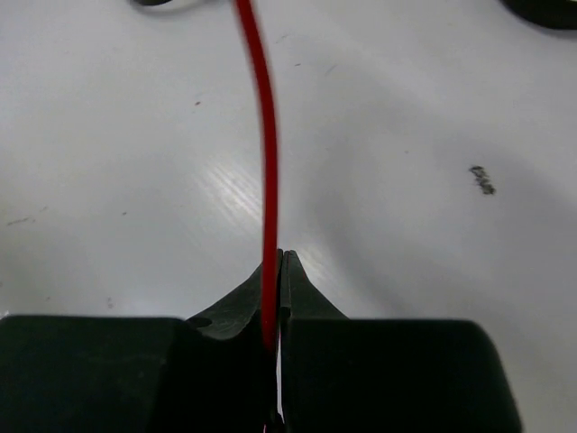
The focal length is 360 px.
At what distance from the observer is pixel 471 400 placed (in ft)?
0.095

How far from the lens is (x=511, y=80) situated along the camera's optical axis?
0.326 metres

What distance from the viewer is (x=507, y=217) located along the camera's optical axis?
0.957 ft

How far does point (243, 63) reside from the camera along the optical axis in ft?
1.177

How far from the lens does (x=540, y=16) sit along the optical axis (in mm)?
327

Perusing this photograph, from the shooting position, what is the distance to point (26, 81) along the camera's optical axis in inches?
14.95

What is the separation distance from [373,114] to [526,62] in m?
0.154

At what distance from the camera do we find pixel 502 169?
0.996 ft

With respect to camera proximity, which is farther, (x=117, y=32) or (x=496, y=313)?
(x=117, y=32)

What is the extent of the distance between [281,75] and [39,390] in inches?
14.00

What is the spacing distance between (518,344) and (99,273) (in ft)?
1.144

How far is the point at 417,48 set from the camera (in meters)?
0.345

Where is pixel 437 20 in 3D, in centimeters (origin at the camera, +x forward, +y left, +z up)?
(35.2, -14.2, 19.5)

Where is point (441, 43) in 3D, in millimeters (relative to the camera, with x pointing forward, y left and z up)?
(344, -142, 167)

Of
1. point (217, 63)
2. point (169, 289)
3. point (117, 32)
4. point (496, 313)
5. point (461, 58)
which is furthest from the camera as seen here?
point (117, 32)

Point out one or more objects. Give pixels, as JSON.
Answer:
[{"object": "thin red cable", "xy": [267, 136]}]

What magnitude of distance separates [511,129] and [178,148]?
306 mm

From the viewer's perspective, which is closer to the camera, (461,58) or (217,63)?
(461,58)
